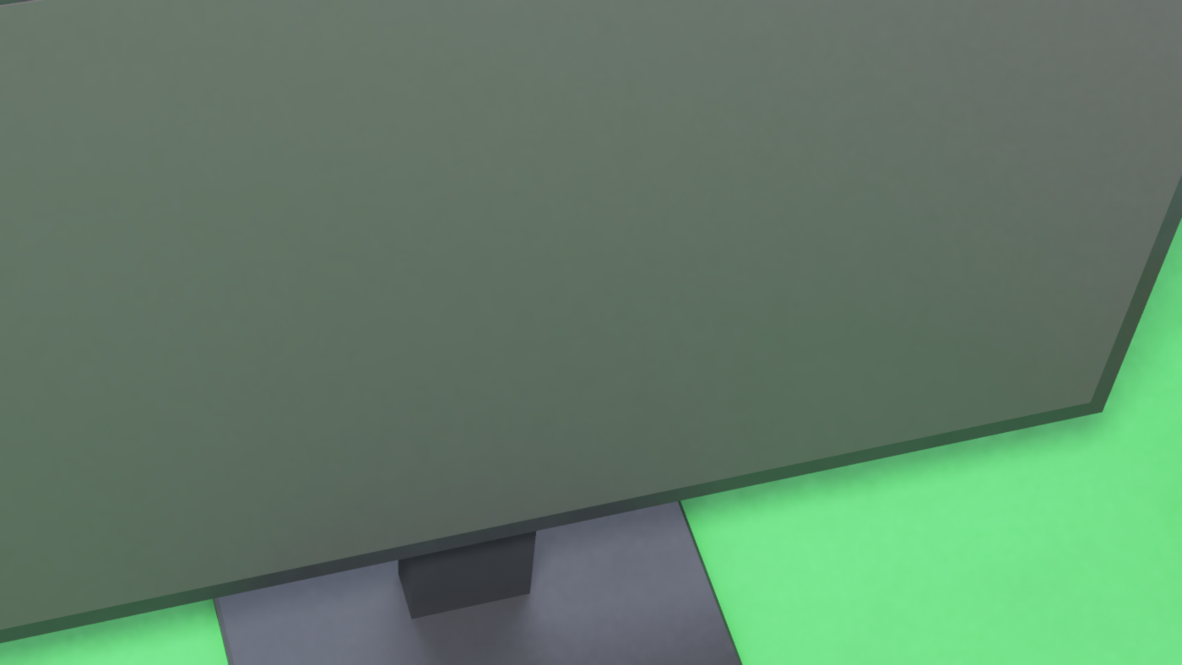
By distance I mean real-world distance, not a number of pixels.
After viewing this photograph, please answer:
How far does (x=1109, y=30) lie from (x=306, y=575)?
394mm

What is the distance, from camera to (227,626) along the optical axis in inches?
41.89

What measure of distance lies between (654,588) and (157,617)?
0.22m

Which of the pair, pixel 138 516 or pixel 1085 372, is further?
pixel 1085 372

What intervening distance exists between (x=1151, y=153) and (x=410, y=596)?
37.2cm

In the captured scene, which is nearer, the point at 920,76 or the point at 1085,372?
the point at 920,76

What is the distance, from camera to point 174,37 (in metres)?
0.74

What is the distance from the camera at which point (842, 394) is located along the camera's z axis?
1.01 m

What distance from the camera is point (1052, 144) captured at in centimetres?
91.6

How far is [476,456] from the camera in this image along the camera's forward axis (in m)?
0.97

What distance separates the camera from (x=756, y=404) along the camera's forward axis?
39.32 inches

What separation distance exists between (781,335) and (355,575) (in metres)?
0.24

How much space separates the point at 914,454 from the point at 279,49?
0.50 meters

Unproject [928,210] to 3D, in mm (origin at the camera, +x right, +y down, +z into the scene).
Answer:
(130, -47, 926)

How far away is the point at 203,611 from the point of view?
1079 mm

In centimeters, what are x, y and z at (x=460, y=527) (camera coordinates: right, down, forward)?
(-5.5, 8.2, 100.7)

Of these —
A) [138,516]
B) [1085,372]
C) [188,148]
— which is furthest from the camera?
[1085,372]

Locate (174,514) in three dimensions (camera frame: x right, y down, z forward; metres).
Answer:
(-0.162, 0.071, 0.939)

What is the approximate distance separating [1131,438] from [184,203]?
1.830 feet

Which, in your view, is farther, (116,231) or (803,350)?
(803,350)

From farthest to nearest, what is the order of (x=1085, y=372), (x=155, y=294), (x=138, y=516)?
(x=1085, y=372), (x=138, y=516), (x=155, y=294)

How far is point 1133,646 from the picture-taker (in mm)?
1104

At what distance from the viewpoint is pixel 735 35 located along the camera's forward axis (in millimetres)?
814
